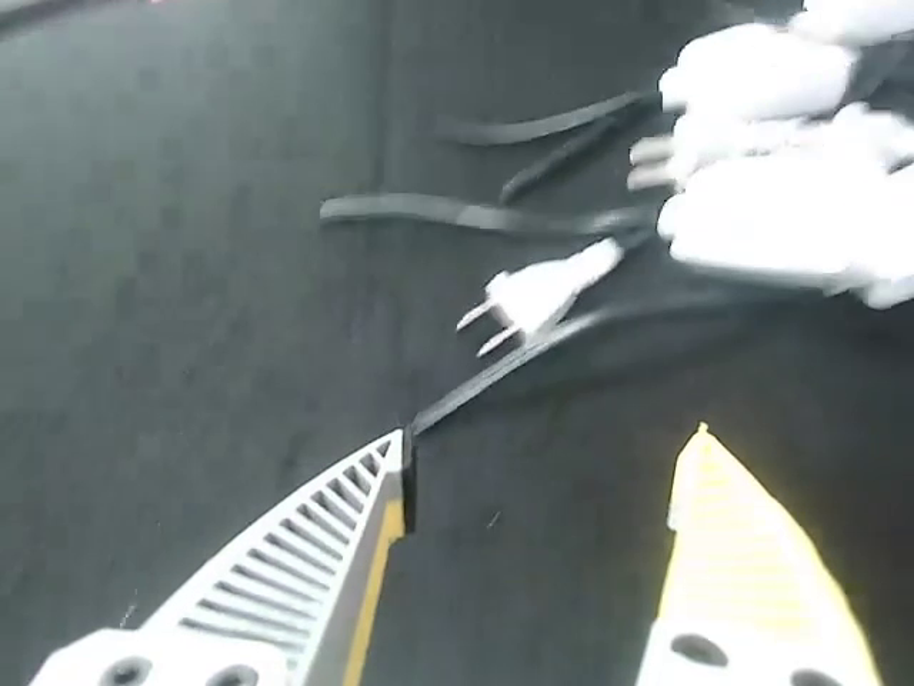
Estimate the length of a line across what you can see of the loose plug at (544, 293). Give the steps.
Real size ≈ 2.0 cm
Edge pixels: (527, 266), (560, 319)
Size in the image = √((560 - 527)² + (319 - 266)²) = 62 px
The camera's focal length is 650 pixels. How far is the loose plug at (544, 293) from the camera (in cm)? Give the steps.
Distance = focal length · real size / size in the image = 650 · 2.0 / 62 = 21.0 cm
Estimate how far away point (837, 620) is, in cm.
7.7
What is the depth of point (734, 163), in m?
0.20
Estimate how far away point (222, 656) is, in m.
0.07
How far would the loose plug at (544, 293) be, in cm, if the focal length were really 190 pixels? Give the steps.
Distance = focal length · real size / size in the image = 190 · 2.0 / 62 = 6.1 cm
